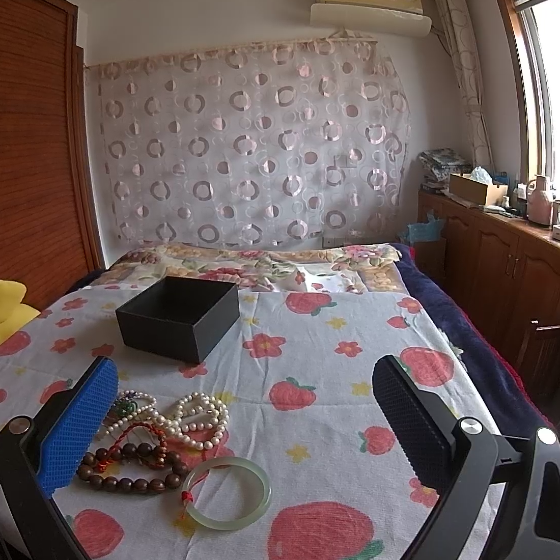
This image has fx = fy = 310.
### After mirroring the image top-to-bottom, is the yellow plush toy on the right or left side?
Left.

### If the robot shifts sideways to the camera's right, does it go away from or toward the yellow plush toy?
Away from.

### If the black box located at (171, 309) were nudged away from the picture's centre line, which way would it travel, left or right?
Left.

